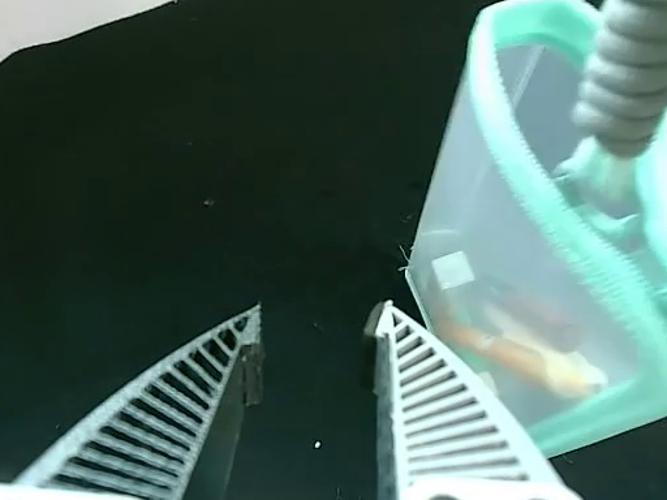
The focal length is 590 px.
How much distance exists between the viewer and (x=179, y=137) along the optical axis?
431mm

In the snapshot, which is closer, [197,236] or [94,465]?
[94,465]

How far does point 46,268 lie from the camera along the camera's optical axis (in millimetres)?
396

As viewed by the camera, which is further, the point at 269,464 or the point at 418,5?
the point at 418,5

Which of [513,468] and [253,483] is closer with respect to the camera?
[513,468]

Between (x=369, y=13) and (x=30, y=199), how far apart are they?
293 mm

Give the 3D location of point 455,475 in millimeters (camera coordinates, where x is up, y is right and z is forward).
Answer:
(-33, 18, 87)

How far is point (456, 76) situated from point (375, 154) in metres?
0.086

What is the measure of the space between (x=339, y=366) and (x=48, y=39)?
0.395 meters

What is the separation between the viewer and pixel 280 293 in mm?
372

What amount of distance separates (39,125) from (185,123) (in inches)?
4.82

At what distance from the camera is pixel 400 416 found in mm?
101

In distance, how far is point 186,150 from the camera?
1.393 feet

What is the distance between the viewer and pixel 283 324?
363mm

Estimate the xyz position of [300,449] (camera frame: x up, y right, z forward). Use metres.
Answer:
(-0.112, -0.019, 0.332)

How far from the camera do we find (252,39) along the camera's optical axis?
466 millimetres

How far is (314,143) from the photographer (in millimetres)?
415
